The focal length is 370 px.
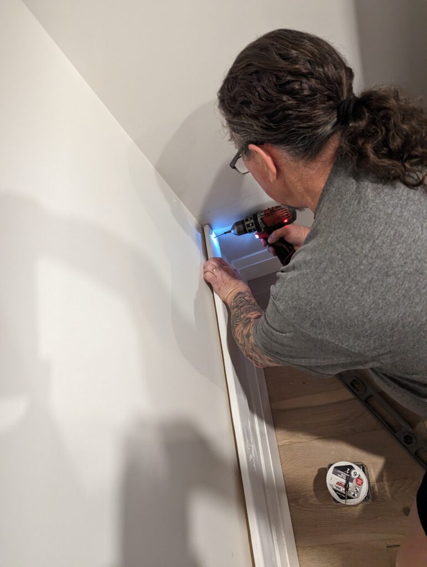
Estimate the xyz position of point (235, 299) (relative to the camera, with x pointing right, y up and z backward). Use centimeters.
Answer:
(6, -5, -108)

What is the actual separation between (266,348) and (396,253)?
1.08ft

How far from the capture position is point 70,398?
0.56 metres

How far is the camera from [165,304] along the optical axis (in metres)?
0.93

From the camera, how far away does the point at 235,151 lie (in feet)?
3.69

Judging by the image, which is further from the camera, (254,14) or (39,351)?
(254,14)

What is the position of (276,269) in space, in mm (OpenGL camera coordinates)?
(295, 64, -1744)

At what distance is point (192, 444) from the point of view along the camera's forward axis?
2.77ft

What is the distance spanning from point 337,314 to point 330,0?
671 millimetres

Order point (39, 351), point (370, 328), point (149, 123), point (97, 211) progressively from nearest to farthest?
point (39, 351)
point (370, 328)
point (97, 211)
point (149, 123)

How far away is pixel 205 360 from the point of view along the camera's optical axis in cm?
106

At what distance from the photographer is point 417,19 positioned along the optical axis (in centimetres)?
81

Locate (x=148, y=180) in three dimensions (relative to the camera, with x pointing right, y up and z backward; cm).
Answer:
(-19, 29, -105)

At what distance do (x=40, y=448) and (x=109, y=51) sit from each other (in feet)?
2.67

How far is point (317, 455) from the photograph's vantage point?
1.31 meters

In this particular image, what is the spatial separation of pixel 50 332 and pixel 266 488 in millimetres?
910

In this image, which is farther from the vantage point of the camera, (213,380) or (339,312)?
(213,380)

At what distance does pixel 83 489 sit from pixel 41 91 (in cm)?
69

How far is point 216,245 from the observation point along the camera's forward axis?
1.43 meters

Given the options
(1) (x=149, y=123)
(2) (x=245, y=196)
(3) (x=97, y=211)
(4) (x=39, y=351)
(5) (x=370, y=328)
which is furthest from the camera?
(2) (x=245, y=196)

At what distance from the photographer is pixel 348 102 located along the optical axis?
2.15 feet

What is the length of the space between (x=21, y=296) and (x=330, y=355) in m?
0.54

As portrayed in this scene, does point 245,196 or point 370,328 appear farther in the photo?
point 245,196
